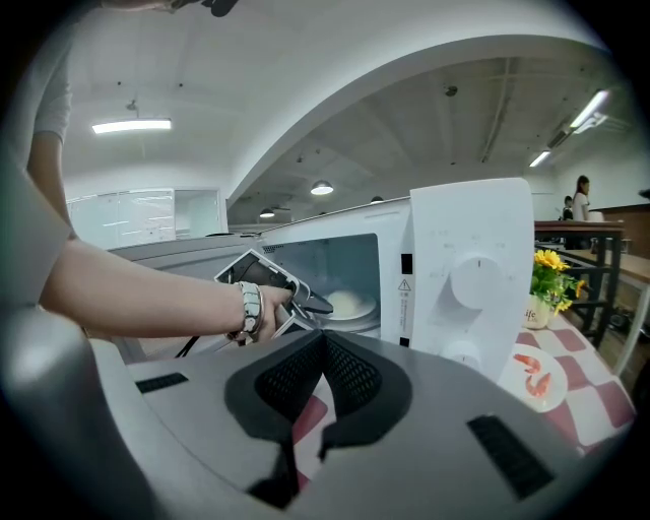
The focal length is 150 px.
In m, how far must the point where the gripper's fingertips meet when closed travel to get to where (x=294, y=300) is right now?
0.09

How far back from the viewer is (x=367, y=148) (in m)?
3.61

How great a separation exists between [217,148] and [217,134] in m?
0.36

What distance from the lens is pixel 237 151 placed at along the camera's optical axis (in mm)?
2338

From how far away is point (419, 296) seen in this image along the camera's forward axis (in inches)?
4.67

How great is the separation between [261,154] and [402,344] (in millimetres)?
2307

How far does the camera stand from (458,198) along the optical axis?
0.290 ft

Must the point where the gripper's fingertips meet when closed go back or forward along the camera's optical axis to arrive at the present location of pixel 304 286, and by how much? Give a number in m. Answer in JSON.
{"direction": "forward", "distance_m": 0.100}

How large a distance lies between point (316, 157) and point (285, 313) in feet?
14.37

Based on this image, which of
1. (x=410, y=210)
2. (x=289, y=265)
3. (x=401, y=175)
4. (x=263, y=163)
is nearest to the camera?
(x=410, y=210)

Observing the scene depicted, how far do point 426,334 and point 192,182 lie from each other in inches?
153.40

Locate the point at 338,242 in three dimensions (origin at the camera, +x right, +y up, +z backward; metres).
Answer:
(0.042, 0.052, -0.513)

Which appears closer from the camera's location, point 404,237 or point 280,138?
point 404,237

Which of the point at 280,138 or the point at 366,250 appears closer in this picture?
the point at 366,250

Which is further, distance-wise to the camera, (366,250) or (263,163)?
(263,163)

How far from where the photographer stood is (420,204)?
0.353ft

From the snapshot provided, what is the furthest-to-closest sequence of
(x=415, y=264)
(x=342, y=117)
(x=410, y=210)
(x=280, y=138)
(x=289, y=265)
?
(x=342, y=117) → (x=280, y=138) → (x=289, y=265) → (x=410, y=210) → (x=415, y=264)

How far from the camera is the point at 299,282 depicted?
0.653ft

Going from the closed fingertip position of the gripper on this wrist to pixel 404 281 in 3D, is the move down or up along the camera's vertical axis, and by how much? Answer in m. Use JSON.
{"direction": "up", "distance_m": 0.026}

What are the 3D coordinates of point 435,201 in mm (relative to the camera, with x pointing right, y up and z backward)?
(84, 43, -100)

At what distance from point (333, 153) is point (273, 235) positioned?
4.18 metres

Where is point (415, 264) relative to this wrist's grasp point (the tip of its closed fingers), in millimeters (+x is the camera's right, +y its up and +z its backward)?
(82, 47, -12)

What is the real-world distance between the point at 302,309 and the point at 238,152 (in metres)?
3.35

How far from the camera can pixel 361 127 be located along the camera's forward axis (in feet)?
8.97

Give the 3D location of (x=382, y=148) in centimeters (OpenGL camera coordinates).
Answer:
(157.2, 304.7, -361.1)

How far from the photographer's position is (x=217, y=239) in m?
0.27

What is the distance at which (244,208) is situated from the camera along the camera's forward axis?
5.18 metres
